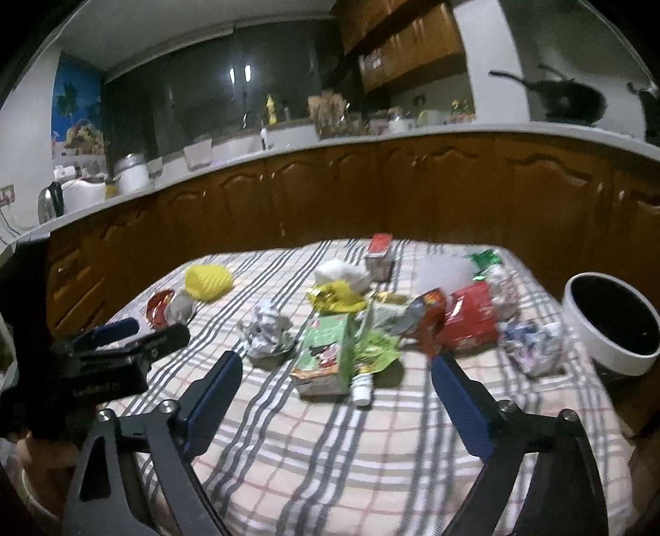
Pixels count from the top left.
(1) Is point (358, 222) more in the foreground than point (304, 397)? Return a boolean.
Solution: false
(2) distance from point (244, 384) to point (304, 397) in inches?
Solution: approximately 3 inches
(3) Straight-line distance, point (171, 287) to point (510, 286) in inches?
Solution: approximately 25 inches
(4) Estimate the real-world distance between point (240, 88) and point (358, 222). (in inches)
Solution: approximately 61 inches
(5) between point (177, 132) and point (510, 286) which is further from camera
Solution: point (177, 132)
(6) quick q: point (240, 88) farther from cam than point (244, 384)? Return a boolean.
Solution: true
(7) Estimate depth: point (171, 287). (in inches)
Solution: approximately 20 inches
